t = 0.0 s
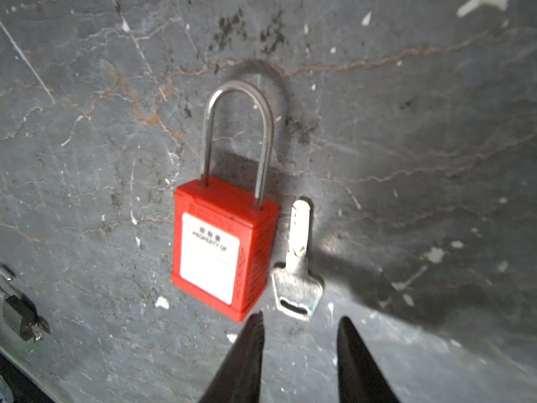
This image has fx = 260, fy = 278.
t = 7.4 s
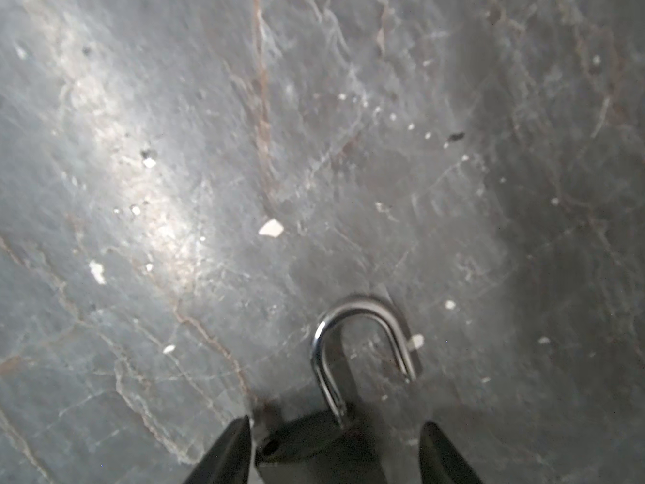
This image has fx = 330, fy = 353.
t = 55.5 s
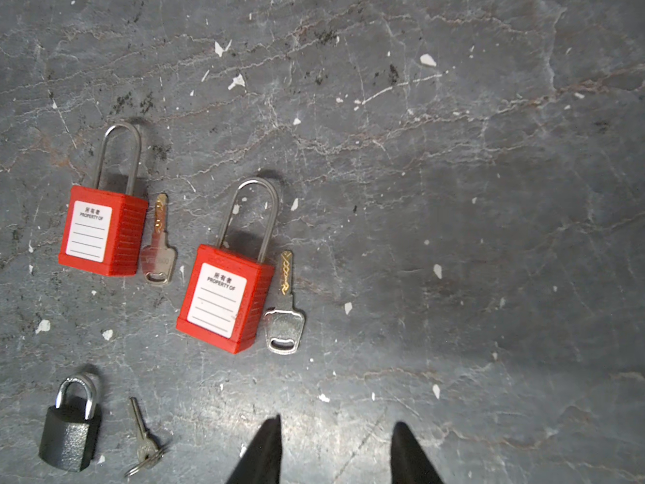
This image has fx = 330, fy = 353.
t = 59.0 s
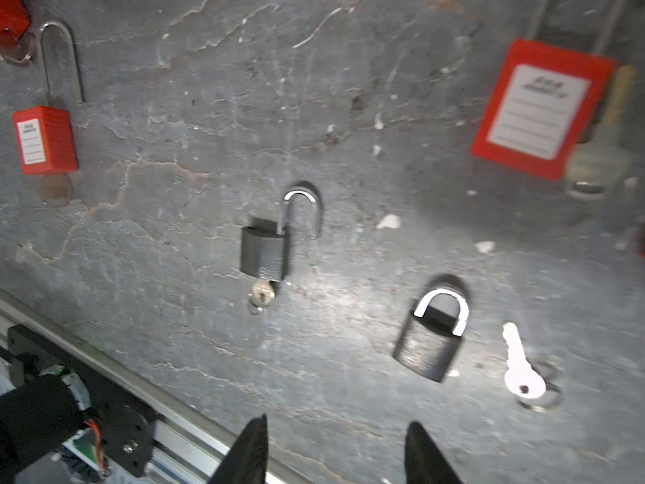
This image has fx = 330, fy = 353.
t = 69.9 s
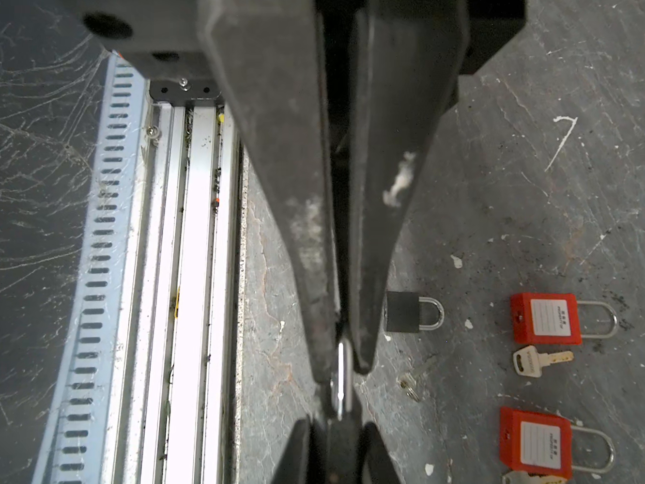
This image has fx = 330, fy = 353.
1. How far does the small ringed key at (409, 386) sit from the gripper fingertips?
About 19.4 cm from the small ringed key at (409, 386).
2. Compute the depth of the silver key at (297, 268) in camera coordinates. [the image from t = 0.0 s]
The camera is 11.2 cm from the silver key at (297, 268).
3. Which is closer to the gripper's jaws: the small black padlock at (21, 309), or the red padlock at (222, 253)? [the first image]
Closer one's the red padlock.
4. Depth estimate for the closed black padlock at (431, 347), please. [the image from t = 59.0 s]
Its depth is about 18.0 cm.
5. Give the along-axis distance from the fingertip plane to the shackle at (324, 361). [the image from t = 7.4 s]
Roughly 1.0 cm.
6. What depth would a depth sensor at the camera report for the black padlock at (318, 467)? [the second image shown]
I'd say 9.0 cm.
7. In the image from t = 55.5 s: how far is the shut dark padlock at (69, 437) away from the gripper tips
That's about 19.6 cm.
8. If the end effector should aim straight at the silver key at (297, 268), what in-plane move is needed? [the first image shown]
0.1 cm right and 0.5 cm up.
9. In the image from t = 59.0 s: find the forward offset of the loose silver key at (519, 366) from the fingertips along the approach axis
6.8 cm forward.
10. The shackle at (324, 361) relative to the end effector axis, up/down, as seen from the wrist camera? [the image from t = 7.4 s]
Moving 1.7 cm up aligns it.
